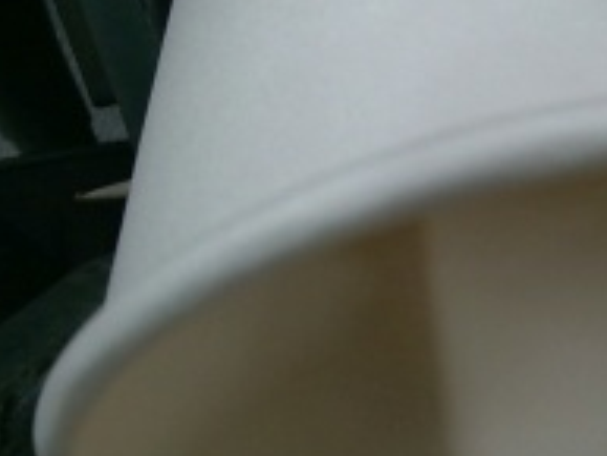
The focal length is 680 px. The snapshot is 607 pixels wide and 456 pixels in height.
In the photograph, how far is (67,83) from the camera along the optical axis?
48.2cm

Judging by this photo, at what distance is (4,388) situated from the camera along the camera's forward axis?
0.207 ft

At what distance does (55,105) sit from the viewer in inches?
19.19

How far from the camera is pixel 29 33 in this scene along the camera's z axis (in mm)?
442

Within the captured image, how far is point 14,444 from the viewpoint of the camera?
2.46 inches

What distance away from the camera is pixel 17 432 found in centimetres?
6.3

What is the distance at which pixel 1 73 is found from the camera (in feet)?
1.510

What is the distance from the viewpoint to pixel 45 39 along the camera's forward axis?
0.449 meters
